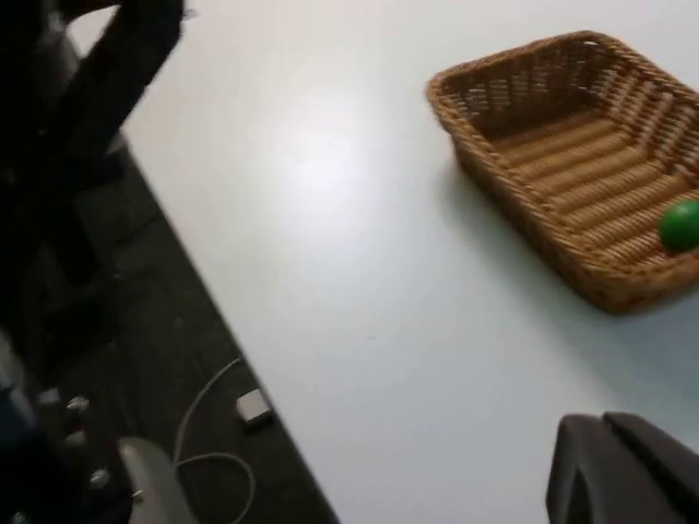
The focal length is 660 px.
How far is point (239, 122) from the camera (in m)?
0.669
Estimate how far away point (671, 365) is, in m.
0.454
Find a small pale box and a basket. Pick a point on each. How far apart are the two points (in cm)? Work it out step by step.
Small pale box: pixel (255, 408), depth ≈ 137.0 cm
Basket: pixel (514, 175), depth ≈ 51.0 cm
Gap across the image ≈ 46.9 cm
Depth gap = 137.0 - 51.0 = 86.0 cm
Distance = sqrt(gap across the image^2 + depth gap^2) = sqrt(46.9^2 + 86.0^2) = 98.0 cm
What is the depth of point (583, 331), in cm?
47.5
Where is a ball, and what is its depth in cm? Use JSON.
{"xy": [682, 225], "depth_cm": 48.4}
